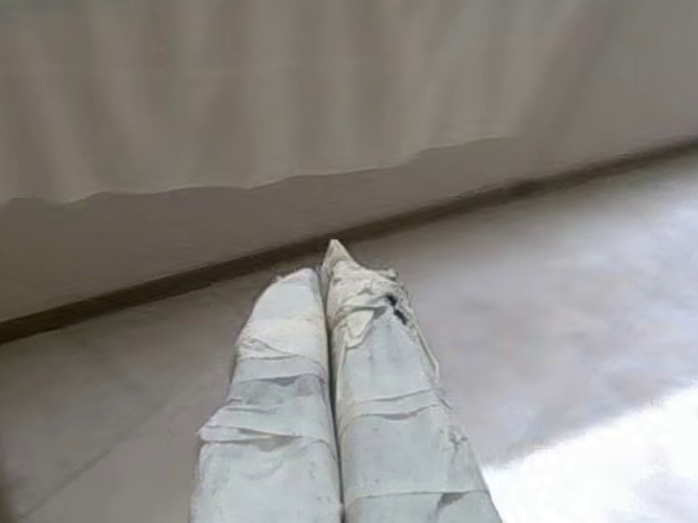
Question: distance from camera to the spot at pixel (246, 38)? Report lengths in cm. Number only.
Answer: 78.5

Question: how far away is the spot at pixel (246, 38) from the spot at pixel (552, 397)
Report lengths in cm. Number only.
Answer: 57.6

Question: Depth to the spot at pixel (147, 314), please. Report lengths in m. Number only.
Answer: 1.021

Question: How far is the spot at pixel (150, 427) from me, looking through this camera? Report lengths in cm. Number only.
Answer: 91.1

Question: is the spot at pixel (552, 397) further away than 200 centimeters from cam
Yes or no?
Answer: No

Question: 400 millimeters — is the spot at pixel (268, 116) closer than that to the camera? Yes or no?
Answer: No

